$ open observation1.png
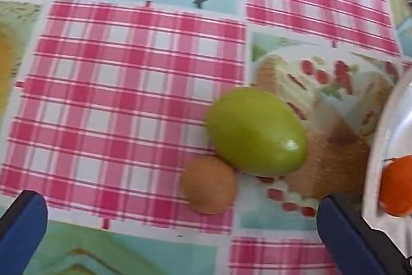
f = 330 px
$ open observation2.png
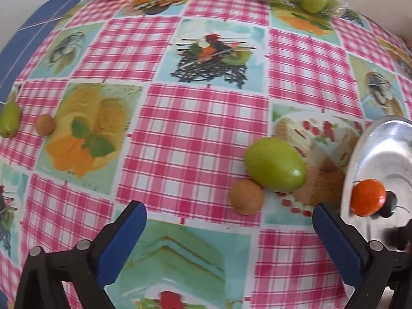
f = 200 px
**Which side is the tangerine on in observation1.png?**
Right

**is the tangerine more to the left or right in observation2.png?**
Right

